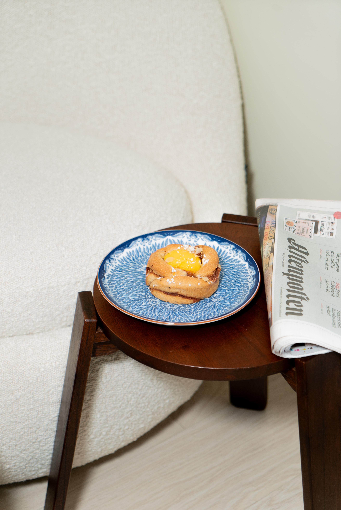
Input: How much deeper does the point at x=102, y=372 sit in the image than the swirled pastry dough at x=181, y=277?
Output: 0.178 m
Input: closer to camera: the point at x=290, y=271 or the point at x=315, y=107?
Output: The point at x=290, y=271
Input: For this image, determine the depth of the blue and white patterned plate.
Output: 0.789 m
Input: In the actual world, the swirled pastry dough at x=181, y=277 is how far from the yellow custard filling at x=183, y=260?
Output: 0.045 m
